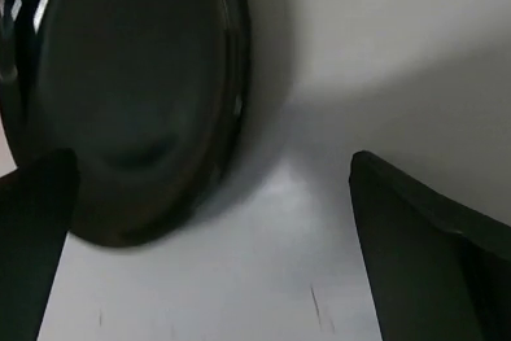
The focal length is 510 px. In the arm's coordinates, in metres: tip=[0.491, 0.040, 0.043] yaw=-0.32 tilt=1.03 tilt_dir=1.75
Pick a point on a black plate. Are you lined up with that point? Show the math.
Black plate: pixel (123, 22)
Spot straight below the gripper: (266, 154)
Error right in the picture ≈ -0.063 m
Error up in the picture ≈ 0.048 m
Picture right, in the arm's axes = (cos(yaw), sin(yaw)) = (cos(-0.32), sin(-0.32)) = (0.949, -0.315)
Picture up, in the arm's axes = (-sin(yaw), cos(yaw)) = (0.315, 0.949)
Move = error right * picture right + error up * picture up = -0.063 * (0.949, -0.315) + 0.048 * (0.315, 0.949) = (-0.045, 0.065) m
New position = tip + move = (0.491, 0.040) + (-0.045, 0.065) = (0.446, 0.105) m
Distance to move = sqrt((-0.045)^2 + 0.065^2) = 0.079 m
Lined up (within 0.02 m)? 0.079 >= 0.02, so no
